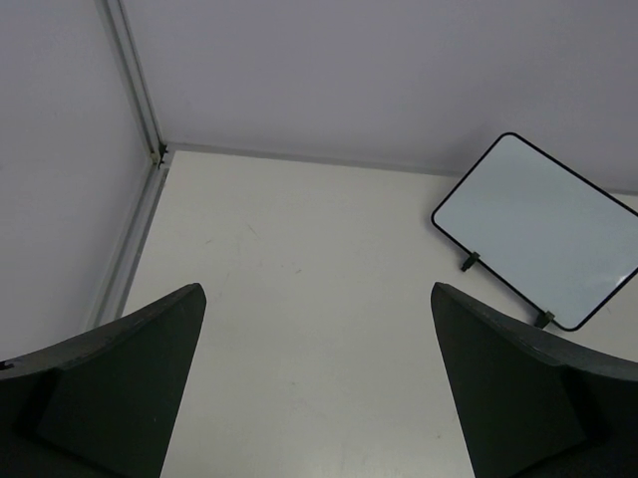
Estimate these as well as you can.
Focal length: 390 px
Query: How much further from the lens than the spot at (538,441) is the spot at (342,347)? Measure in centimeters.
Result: 51.1
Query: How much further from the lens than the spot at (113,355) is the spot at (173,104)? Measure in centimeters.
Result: 62.6
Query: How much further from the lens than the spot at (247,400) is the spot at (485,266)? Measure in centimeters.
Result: 12.9
